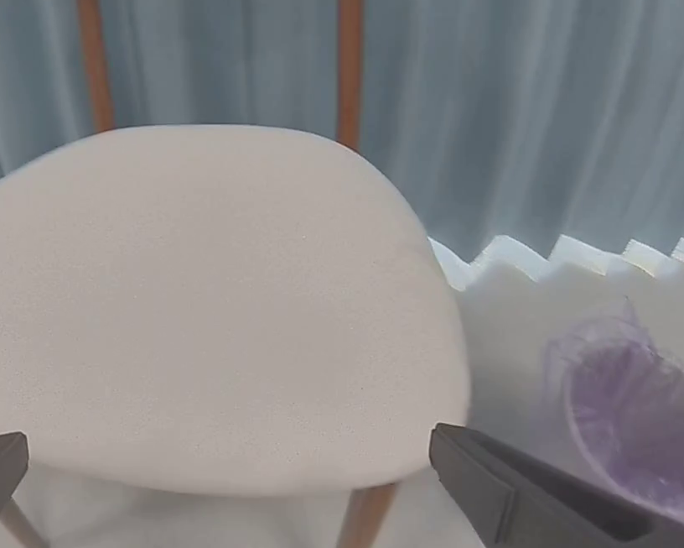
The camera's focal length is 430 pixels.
What's the camera's distance to the point at 190,441 (mm)?
188
Report the depth value at the point at 256,209. (Unit: mm)
321
which of the point at 112,521 and the point at 572,295 does the camera see from farther away
point at 572,295
Give the depth of the point at 601,200 relative to the camera. (Unit: mm)
980
Roughly how far is the point at 426,173 from the point at 505,246 in the actual scene (mm)?
310
How far off is the point at 426,173 from whoever took this picture (mm)?
864
Find the distance between the point at 505,246 and the camera. (Unit: mm)
1041
How far off is the point at 112,521 from the point at 190,441 (mm)?
456
